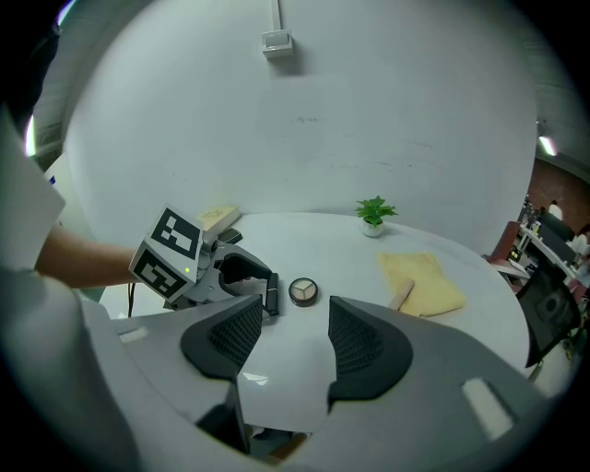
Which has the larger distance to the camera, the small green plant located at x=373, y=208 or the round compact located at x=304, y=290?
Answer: small green plant
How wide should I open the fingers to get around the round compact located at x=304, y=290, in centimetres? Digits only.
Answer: 4.9
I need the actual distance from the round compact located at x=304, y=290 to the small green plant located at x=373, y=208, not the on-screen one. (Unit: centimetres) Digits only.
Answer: 26.5
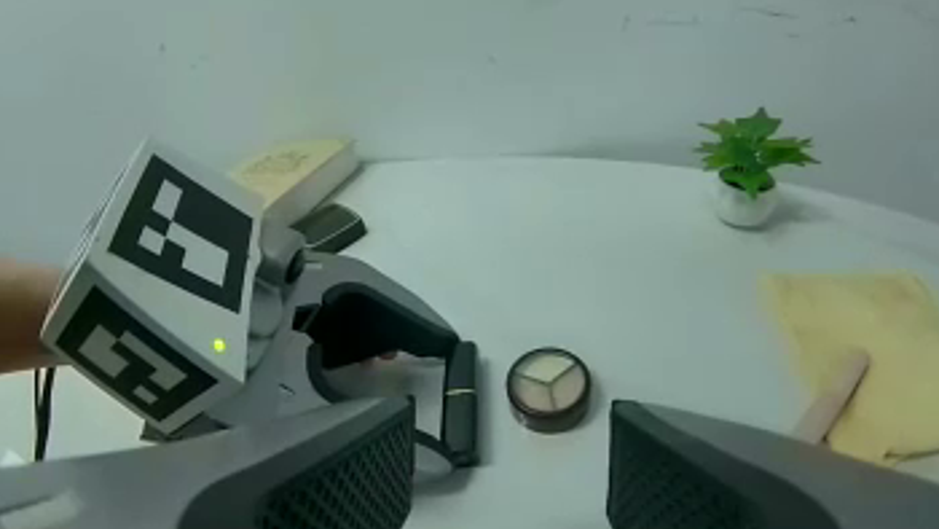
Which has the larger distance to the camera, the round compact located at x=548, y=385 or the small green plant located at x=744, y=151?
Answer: small green plant
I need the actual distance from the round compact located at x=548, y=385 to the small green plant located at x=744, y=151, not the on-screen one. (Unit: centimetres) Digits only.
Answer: 25.8
